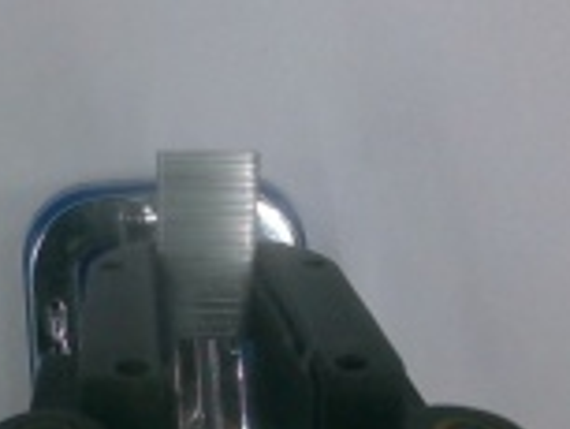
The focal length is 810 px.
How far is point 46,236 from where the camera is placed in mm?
158

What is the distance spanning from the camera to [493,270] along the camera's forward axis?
18.1 cm

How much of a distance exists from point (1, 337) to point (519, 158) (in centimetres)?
11.6

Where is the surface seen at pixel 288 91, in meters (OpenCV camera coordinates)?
(0.000, -0.026, 0.178)

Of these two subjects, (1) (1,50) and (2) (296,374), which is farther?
(1) (1,50)

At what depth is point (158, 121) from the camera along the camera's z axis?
17.3 cm

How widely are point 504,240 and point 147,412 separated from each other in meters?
0.124

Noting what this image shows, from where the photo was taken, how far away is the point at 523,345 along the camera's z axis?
181mm

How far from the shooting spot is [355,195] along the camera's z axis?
0.584 feet

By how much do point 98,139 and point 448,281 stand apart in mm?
80

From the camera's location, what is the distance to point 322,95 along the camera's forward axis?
17.9 cm

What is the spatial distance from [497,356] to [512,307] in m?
0.011

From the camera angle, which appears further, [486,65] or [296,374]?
[486,65]

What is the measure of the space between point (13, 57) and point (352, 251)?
0.083 meters

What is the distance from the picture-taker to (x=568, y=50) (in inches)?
7.39

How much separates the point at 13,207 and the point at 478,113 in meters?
0.101

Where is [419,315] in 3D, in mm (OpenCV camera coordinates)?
(27, 21, 178)

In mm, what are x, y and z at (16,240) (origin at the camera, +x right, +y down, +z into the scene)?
(-57, 5, 166)

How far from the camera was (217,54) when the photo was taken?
0.176m

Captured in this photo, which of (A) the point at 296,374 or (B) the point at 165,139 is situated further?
(B) the point at 165,139

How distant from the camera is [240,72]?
17.6 centimetres
